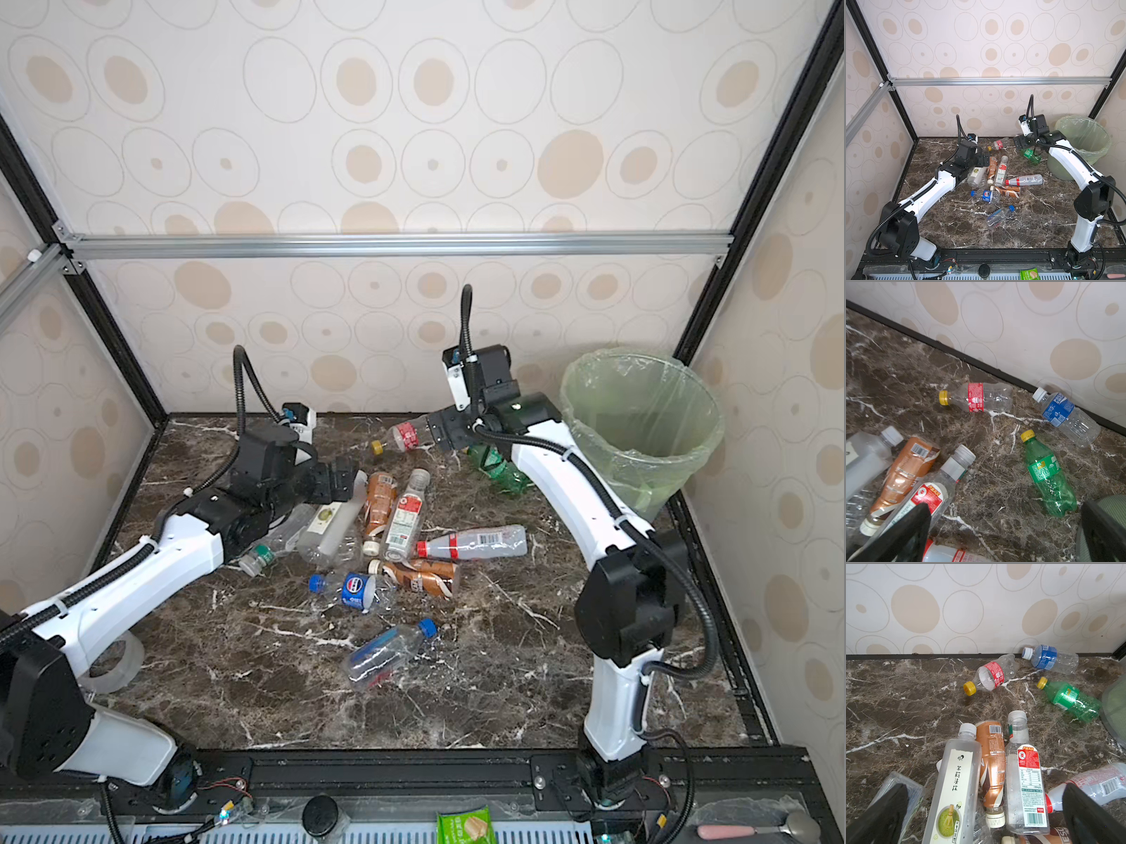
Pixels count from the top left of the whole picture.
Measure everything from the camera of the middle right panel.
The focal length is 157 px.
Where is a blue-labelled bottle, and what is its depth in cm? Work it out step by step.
Pixel: (1063, 412)
Edge pixels: (1035, 391), (1093, 440)
Size in the image = sqrt((1093 - 1035)^2 + (440 - 391)^2) = 76 px
Physical size ≈ 15.9 cm
Distance = focal length * physical size / size in the image = 157 * 15.9 / 76 = 32.8 cm
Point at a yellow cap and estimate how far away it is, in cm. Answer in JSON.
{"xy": [943, 398], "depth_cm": 33.1}
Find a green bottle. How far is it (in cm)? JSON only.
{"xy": [1048, 475], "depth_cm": 28.8}
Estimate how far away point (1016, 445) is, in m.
0.36
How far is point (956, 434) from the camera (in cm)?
35.3
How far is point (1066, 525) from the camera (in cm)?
31.9
